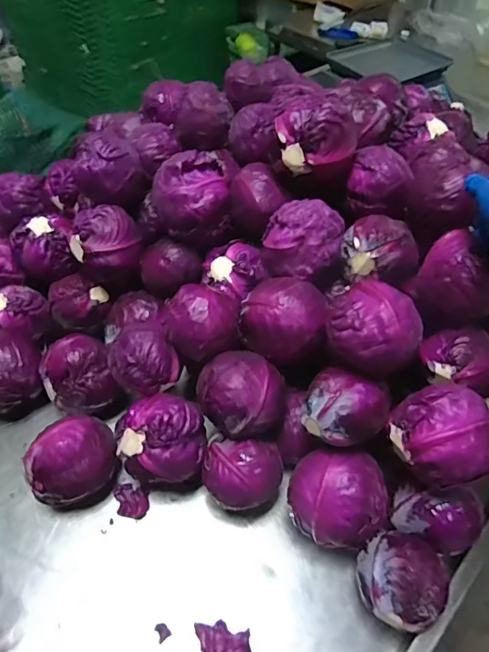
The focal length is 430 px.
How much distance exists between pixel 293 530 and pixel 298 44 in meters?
1.727

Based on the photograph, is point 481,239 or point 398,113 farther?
point 398,113

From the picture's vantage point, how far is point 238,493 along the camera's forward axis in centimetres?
52.4

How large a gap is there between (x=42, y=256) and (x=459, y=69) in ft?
5.263

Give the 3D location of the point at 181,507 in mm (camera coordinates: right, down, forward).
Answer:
(-87, 251, 582)

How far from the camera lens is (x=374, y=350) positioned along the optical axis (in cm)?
46.9

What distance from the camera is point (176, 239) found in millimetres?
648

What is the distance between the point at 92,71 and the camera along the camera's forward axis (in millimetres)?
2082

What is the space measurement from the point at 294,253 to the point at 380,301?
6.00 inches

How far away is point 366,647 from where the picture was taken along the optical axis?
0.481 metres

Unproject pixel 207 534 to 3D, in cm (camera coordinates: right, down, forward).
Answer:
(-4.9, 27.9, 56.1)

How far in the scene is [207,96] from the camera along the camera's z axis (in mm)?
700

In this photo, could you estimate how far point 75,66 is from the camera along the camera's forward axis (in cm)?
213.3

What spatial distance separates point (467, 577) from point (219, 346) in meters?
0.412

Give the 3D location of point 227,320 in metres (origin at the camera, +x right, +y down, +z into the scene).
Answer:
(-0.022, -0.006, 0.558)

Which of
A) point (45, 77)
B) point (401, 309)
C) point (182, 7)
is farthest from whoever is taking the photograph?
point (45, 77)

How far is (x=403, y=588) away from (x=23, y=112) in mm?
926

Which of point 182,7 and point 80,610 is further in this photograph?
point 182,7

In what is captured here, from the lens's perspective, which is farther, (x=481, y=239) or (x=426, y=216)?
(x=426, y=216)

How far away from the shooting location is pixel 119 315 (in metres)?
0.649

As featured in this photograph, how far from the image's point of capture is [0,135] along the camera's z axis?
0.764m

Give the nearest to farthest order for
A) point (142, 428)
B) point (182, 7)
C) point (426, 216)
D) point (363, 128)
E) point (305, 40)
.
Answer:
1. point (142, 428)
2. point (426, 216)
3. point (363, 128)
4. point (305, 40)
5. point (182, 7)

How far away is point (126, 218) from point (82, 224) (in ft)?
0.209
